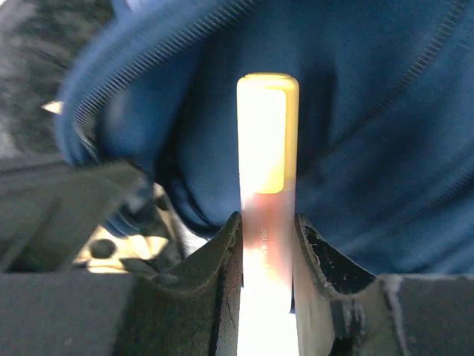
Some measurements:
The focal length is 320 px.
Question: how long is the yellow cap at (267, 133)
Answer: 4.8 cm

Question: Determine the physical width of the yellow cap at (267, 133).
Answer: 2.3 cm

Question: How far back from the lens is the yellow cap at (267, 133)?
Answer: 12.5 cm

